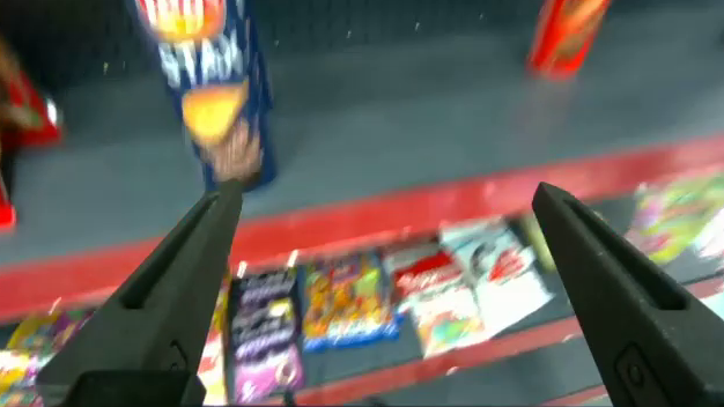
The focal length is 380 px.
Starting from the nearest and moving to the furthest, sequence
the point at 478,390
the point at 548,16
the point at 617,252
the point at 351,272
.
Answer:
the point at 617,252 < the point at 548,16 < the point at 351,272 < the point at 478,390

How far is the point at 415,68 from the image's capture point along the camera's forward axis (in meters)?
0.491

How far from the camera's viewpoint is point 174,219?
0.313 metres

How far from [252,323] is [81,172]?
39.6 cm

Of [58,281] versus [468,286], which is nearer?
[58,281]

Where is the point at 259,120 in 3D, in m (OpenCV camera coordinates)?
(-0.079, -0.064, 0.295)

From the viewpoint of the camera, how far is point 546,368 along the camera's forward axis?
1020 mm

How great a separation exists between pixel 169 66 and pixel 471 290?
0.614 m

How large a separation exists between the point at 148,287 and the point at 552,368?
117.4cm

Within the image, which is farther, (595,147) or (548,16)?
(548,16)

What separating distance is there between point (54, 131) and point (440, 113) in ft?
1.337

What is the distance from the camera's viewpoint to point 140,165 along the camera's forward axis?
364 mm

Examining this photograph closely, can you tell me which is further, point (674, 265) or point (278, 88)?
point (674, 265)

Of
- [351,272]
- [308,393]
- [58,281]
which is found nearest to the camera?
[58,281]

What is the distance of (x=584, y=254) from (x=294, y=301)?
63.8cm

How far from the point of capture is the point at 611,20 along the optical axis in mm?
603

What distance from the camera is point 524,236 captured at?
0.816 meters

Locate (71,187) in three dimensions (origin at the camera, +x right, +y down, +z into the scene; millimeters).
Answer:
(-267, -14, 347)

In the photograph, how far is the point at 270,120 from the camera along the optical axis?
415 millimetres

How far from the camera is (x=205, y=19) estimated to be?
228 mm

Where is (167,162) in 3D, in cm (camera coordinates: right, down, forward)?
(-18.8, -3.9, 36.7)

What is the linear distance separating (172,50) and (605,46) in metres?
0.558

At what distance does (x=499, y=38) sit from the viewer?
21.67 inches
